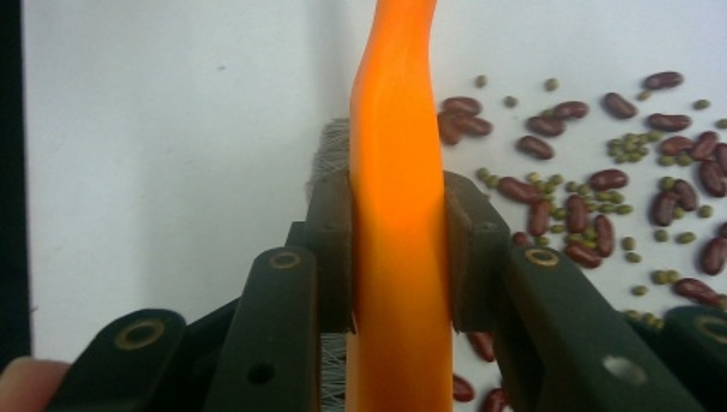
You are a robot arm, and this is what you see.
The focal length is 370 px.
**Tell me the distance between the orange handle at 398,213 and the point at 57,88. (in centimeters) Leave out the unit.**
17.4

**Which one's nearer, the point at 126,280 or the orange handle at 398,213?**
orange handle at 398,213

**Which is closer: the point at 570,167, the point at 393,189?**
point at 393,189

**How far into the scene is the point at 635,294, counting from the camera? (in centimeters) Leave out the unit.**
14.4

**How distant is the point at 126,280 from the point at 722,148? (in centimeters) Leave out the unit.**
25.2

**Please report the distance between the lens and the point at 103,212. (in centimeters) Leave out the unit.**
15.3

